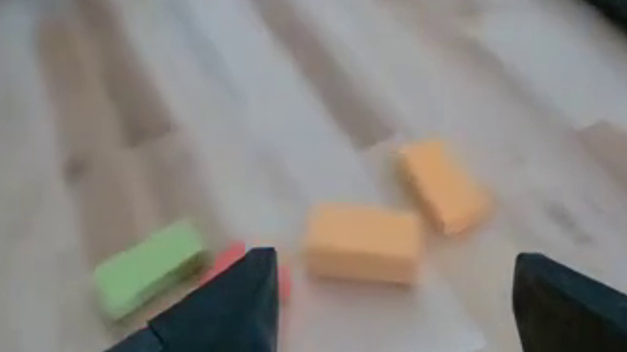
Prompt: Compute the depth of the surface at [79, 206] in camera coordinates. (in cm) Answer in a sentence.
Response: The distance between the lens and the surface at [79, 206] is 39.5cm.

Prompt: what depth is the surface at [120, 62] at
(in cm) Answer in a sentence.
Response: The estimated depth of the surface at [120, 62] from the camera is 48.8cm.

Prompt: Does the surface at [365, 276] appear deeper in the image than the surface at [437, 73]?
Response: no

